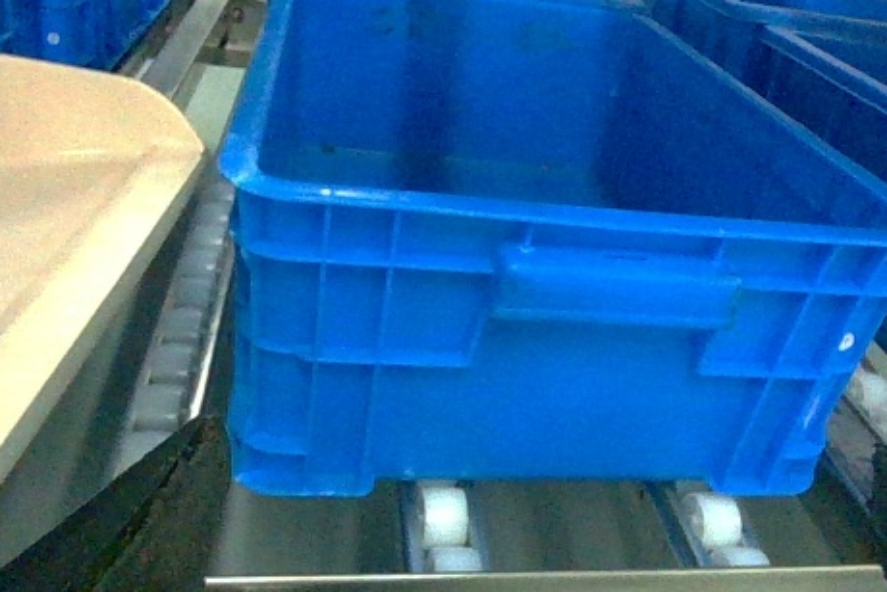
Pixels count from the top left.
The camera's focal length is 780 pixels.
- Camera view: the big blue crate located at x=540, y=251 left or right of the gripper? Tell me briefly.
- Should be right.
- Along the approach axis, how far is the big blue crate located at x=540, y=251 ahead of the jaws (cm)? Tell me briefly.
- The big blue crate located at x=540, y=251: 19.8 cm.
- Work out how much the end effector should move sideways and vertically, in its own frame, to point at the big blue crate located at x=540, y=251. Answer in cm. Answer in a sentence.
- The gripper should go 2.3 cm to the right and 9.1 cm down.
